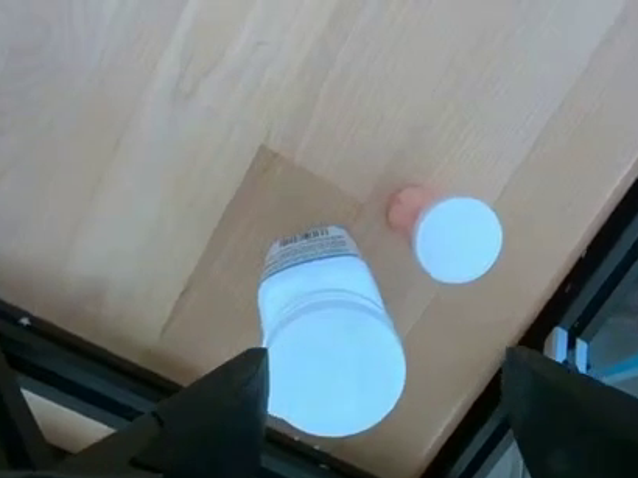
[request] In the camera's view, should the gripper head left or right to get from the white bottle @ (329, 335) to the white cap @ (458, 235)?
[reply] Right.
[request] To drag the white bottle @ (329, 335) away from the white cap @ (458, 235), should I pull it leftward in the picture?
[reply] Yes.
